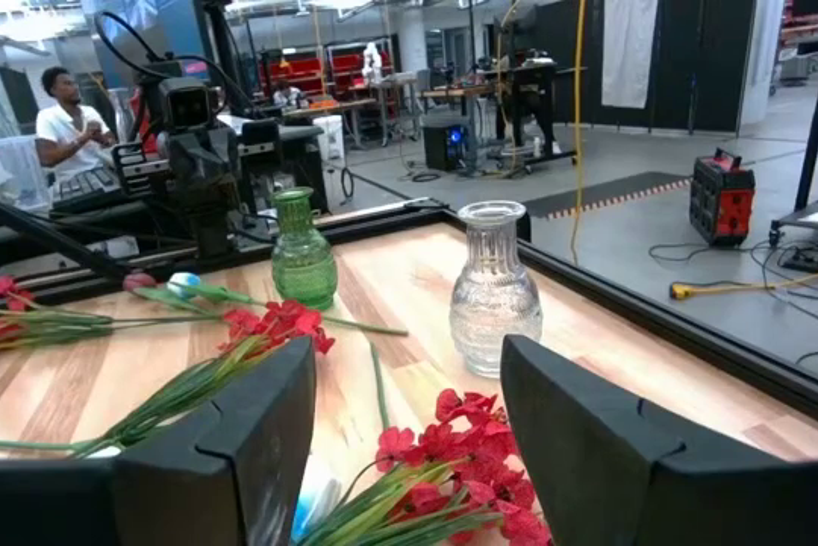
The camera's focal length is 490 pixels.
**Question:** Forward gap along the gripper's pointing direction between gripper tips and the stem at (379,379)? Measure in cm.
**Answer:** 26.3 cm more.

